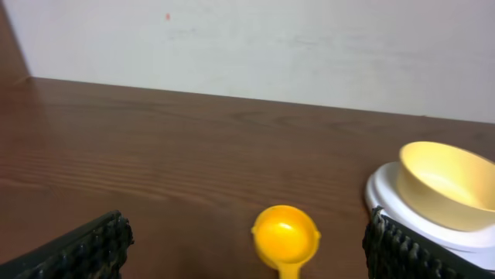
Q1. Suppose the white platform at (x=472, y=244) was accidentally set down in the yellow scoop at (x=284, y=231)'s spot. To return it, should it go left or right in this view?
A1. right

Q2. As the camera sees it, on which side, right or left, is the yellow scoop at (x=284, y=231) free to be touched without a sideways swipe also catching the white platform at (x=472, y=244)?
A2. left

